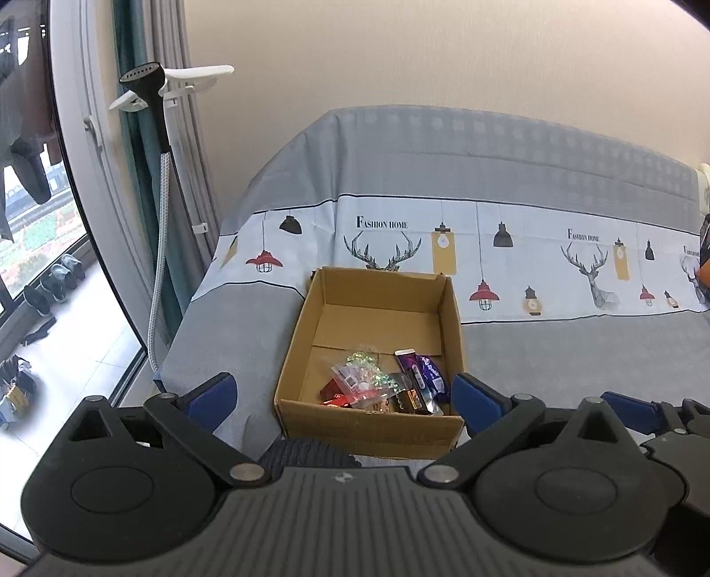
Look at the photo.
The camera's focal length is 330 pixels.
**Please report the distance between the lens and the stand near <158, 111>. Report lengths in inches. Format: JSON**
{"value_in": 25.5}

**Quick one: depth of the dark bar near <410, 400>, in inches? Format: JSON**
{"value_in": 20.9}

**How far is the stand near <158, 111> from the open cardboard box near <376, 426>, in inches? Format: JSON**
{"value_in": 34.6}

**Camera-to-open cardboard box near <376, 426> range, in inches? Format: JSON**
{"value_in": 17.9}

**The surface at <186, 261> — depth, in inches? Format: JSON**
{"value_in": 39.4}

